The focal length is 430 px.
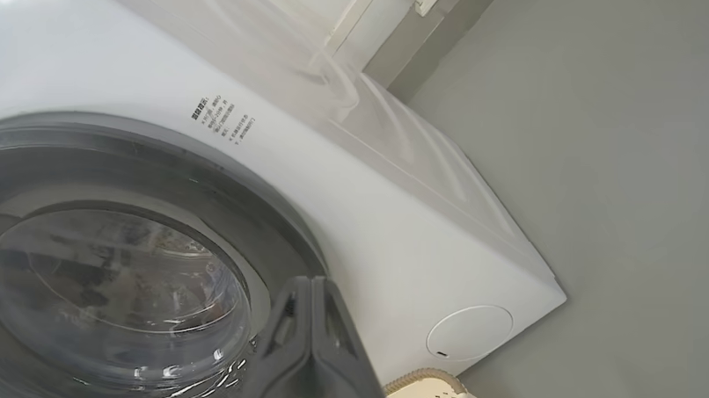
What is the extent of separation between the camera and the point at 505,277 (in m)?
0.513

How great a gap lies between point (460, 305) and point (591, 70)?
18.79 inches

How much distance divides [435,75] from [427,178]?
73.7 cm

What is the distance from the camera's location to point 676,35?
674mm

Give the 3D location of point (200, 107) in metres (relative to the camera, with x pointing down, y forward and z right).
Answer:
(-0.075, 0.354, -0.128)

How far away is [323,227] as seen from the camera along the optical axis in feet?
1.424

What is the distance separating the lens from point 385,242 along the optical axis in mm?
457

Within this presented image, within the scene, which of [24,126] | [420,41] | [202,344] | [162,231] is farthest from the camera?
[420,41]

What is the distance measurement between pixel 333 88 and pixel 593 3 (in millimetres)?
564

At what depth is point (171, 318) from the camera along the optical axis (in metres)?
0.547

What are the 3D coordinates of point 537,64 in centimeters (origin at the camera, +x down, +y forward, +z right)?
(-24.5, 88.4, 33.5)

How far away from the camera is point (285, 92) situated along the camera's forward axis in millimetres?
399

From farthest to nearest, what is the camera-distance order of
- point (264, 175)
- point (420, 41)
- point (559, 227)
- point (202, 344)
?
1. point (420, 41)
2. point (559, 227)
3. point (202, 344)
4. point (264, 175)

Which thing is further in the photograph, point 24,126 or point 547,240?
point 547,240

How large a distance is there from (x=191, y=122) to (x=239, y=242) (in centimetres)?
11.3

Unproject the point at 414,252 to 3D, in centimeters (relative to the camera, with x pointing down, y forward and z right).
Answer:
(5.8, 47.0, 6.3)

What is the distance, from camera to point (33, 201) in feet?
1.173

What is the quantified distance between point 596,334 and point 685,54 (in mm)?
399

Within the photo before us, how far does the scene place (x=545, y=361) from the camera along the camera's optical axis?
55.3cm

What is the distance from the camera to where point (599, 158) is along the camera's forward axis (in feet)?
2.172

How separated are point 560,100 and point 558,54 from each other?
4.65 inches

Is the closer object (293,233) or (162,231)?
(293,233)

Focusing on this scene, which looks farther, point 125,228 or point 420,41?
point 420,41
